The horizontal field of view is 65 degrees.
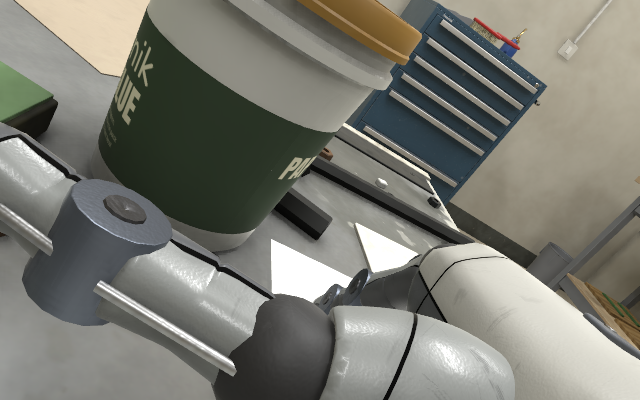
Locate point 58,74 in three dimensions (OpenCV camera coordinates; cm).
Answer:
(-16.1, -7.7, 31.3)

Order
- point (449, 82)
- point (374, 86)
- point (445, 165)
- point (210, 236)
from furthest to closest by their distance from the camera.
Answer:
point (445, 165), point (449, 82), point (210, 236), point (374, 86)

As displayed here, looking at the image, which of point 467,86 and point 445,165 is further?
point 445,165

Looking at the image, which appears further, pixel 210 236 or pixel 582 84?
pixel 582 84

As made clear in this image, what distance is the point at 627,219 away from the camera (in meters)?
2.811

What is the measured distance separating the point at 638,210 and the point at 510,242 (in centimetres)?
80.9

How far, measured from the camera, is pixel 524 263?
3463mm

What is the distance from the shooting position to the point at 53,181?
79 millimetres

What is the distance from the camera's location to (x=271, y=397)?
0.075 m

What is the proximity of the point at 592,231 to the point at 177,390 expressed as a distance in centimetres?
369.5

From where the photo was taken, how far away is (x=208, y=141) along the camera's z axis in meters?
0.213

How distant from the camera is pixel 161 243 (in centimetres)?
7.8

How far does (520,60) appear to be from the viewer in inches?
110.84

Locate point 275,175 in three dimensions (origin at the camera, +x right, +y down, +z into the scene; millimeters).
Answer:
(-21, -11, 235)

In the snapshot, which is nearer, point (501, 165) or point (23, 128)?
point (23, 128)

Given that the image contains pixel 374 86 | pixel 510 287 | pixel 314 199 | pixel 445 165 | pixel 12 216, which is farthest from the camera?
pixel 445 165

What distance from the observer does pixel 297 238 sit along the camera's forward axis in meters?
0.325

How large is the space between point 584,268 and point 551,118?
1186 mm

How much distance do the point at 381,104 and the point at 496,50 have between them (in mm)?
572

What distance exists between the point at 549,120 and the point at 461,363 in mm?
3234

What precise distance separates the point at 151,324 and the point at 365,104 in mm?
2412

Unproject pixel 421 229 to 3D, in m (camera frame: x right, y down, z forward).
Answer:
(0.097, 0.028, 0.487)

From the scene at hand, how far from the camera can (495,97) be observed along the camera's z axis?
242.6cm
